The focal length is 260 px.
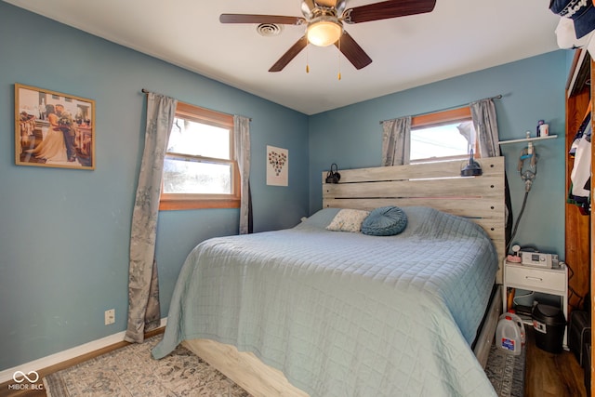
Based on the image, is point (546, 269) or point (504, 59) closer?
point (546, 269)

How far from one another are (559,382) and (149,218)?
3174 millimetres

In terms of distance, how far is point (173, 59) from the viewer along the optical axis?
250 cm

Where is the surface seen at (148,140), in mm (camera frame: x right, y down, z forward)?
(-1321, -510, 2342)

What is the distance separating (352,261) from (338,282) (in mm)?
214

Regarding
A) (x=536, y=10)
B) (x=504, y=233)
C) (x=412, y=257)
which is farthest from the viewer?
(x=504, y=233)

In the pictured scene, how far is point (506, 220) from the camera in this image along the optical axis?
2.51m

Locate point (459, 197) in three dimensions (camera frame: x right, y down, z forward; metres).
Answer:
(1.67, -0.01, 2.72)

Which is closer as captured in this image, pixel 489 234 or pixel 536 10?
pixel 536 10

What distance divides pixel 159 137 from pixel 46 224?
1.05 metres

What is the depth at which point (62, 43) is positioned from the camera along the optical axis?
1963mm

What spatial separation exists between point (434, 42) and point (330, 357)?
252cm

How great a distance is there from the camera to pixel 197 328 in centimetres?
188

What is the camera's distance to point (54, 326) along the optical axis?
1918 millimetres

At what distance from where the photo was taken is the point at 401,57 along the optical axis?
2.50 meters

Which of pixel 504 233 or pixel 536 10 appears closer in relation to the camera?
pixel 536 10

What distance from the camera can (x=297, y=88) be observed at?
3.22 metres

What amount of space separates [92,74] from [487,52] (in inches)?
134

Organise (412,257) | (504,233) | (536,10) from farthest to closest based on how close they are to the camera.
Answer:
(504,233) > (536,10) > (412,257)

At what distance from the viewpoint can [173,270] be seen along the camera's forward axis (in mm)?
2578

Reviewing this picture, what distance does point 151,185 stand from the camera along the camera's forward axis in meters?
2.35

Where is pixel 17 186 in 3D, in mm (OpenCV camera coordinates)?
(-1889, -81, 1782)

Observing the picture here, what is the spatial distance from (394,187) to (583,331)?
1.90 meters
